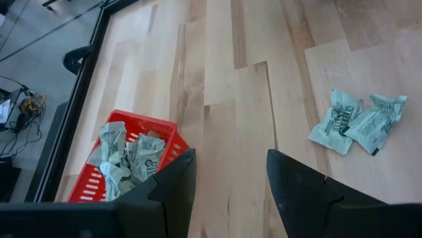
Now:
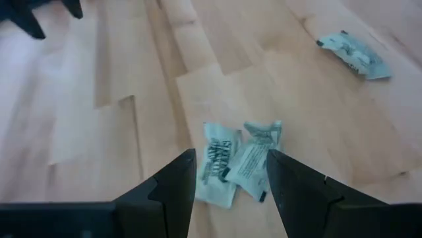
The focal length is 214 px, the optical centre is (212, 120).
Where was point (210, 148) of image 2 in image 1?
[333, 110]
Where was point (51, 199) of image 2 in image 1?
[208, 127]
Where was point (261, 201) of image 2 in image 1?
[373, 154]
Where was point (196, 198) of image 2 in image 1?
[319, 142]
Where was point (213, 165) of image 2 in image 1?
[335, 123]
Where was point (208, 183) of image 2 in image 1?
[329, 134]
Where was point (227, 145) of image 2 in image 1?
[349, 109]
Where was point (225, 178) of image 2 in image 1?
[344, 133]
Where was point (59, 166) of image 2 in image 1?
[211, 107]
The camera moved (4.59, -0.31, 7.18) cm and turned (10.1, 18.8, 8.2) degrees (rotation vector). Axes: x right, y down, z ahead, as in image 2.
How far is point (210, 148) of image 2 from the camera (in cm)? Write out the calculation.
Match in image 1: (333, 110)
Lens distortion: small
Corrected for the turn = (333, 110) rotated by (-10.1, -18.8, -8.2) degrees = (253, 136)
Shift in x = 253 - 210 = 43 px
Pixels from centre = 253 - 212 = 41 px
Depth = (focal length * move right - pixels from centre * move ahead) / shift = (214 * 4.59 - 41 * 7.18) / 43 = (982.26 - 294.38) / 43 = 687.88 / 43 = 16.0 cm
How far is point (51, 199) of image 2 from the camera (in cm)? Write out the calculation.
Match in image 1: (208, 127)
Lens distortion: small
Corrected for the turn = (208, 127) rotated by (-10.1, -18.8, -8.2) degrees = (138, 173)
Shift in x = 138 - 51 = 87 px
Pixels from centre = 138 - 212 = -74 px
Depth = (focal length * move right - pixels from centre * move ahead) / shift = (214 * 4.59 - (-74) * 7.18) / 87 = (982.26 - (-531.32)) / 87 = 1513.58 / 87 = 17.4 cm
